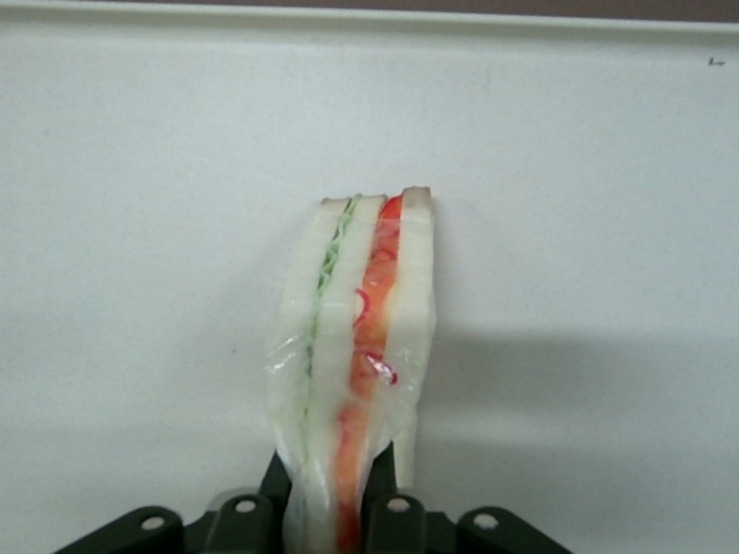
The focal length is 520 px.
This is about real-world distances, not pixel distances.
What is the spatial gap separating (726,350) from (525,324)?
0.085 m

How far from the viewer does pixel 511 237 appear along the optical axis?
21.5 cm

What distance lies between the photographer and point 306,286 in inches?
6.45

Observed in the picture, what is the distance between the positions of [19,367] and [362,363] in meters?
0.175

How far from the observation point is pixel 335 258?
17.1 centimetres

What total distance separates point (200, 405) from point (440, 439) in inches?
4.16

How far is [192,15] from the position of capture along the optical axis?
0.217 meters

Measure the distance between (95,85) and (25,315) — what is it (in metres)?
0.103

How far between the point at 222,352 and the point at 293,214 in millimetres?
67

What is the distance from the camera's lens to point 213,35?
0.216 meters

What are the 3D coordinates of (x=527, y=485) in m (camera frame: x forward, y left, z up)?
(0.219, -0.069, -0.091)

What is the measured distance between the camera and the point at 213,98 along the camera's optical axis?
0.714 ft

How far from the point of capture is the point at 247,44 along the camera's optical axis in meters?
0.216

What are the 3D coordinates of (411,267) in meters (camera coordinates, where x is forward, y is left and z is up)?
(0.165, -0.013, 0.003)

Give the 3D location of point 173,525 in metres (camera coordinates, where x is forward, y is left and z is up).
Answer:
(0.108, 0.042, -0.053)

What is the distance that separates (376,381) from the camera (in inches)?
5.47

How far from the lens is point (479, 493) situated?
0.220 meters

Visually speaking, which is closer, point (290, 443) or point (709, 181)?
point (290, 443)

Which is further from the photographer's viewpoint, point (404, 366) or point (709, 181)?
point (709, 181)

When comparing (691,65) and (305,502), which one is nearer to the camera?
(305,502)

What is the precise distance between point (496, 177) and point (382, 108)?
0.180 ft
